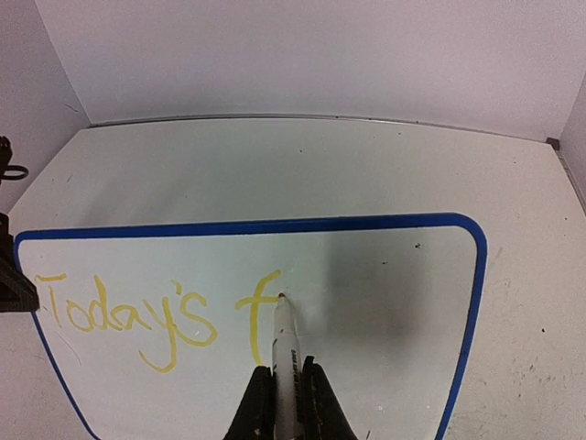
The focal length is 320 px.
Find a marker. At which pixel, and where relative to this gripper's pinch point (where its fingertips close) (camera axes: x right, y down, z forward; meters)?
[282,337], offset (-0.004, -0.009, 0.015)

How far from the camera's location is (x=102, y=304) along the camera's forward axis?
0.167 m

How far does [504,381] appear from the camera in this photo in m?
0.229

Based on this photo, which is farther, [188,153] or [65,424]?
[188,153]

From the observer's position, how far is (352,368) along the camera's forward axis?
15.9 centimetres

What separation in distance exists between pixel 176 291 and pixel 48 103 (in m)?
0.820

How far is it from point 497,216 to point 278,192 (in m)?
0.305

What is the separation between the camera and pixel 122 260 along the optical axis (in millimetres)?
157

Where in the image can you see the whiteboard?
(389, 275)

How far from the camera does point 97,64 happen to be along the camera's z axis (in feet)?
2.022

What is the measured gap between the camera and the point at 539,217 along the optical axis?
0.342 meters

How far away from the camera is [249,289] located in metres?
0.153

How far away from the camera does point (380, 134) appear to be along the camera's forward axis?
49.9 centimetres

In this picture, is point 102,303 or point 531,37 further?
point 531,37

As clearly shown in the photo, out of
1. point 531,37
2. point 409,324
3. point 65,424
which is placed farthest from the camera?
point 531,37

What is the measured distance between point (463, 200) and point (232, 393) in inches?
14.58

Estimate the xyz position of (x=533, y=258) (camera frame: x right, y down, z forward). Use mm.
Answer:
(306, 46, 306)

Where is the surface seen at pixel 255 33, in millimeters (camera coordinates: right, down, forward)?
(-55, -334, 494)

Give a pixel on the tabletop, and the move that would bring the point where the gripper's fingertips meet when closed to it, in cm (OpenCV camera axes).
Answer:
(275,165), offset (-1.9, -13.7, 38.6)

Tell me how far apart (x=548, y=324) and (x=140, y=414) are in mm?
405
